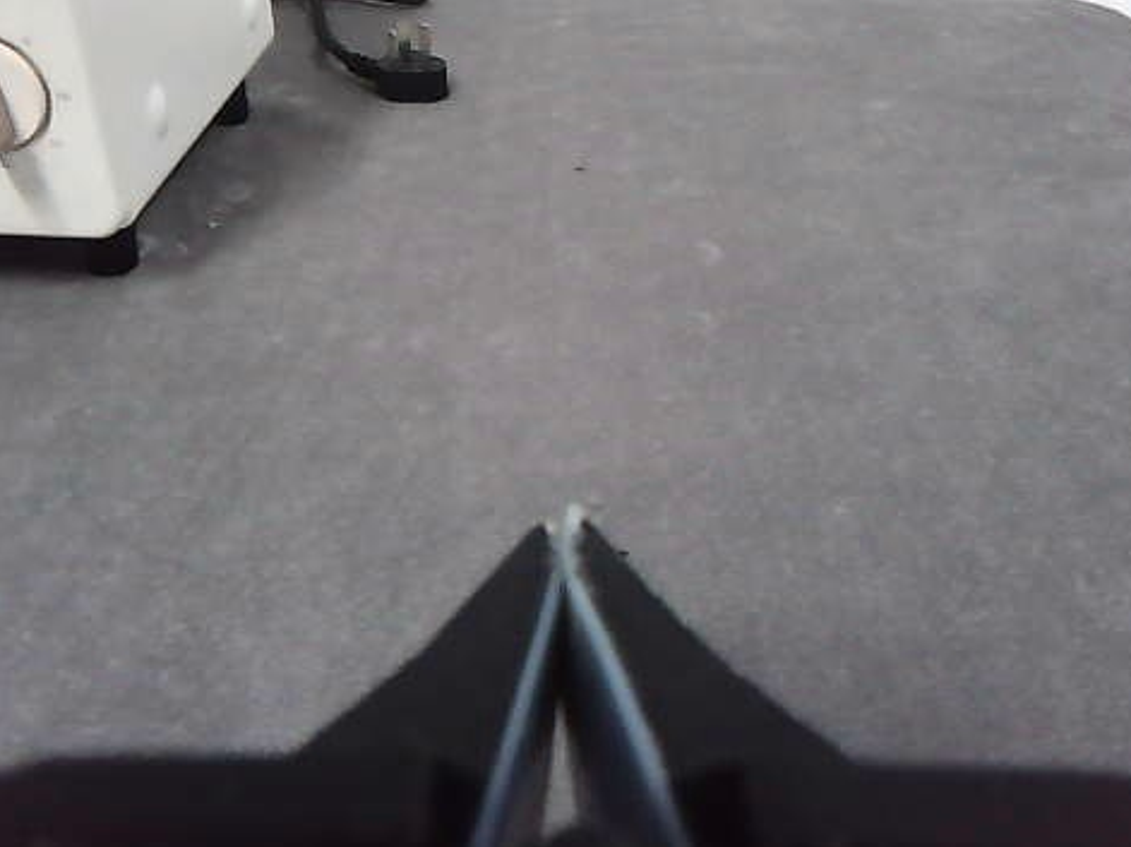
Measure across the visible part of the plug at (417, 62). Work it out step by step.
Actual size: about 3.6 cm
Opposite edges: (375, 62), (445, 62)
Size in the image = 445 - 375 = 70 px
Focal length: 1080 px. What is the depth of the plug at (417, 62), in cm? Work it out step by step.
Depth = focal length * actual size / size in the image = 1080 * 3.6 / 70 = 55.5 cm
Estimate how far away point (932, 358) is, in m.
0.374
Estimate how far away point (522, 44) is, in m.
0.629
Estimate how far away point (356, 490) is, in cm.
30.8
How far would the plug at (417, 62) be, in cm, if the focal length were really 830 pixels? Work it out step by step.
Depth = focal length * actual size / size in the image = 830 * 3.6 / 70 = 42.7 cm
